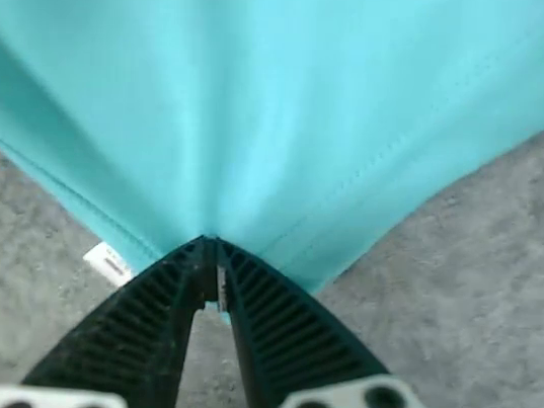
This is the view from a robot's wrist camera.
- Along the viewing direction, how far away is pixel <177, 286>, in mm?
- It's about 109mm away.
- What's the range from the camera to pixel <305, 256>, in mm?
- It's about 139mm away.
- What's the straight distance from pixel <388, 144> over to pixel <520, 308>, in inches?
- Approximately 3.0in.
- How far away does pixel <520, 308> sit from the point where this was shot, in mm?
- It's about 159mm away.
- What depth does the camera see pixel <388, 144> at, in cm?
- Looks like 13.1cm.
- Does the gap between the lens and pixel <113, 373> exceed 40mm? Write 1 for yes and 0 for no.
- 1
